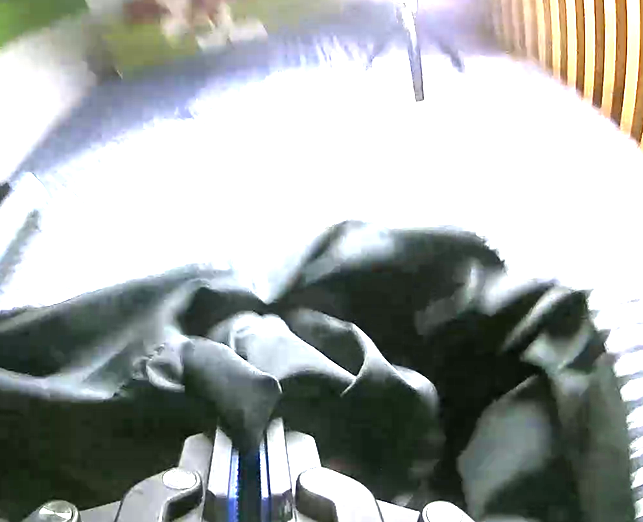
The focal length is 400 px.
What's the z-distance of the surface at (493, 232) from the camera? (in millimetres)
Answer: around 355 millimeters
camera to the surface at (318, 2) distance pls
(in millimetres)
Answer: around 1073 millimeters
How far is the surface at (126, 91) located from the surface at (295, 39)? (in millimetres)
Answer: around 531 millimeters
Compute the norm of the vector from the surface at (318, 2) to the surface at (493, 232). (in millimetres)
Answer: around 1064 millimeters
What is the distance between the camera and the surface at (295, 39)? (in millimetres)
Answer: around 983 millimeters
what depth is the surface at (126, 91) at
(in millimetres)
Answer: around 1055 millimeters
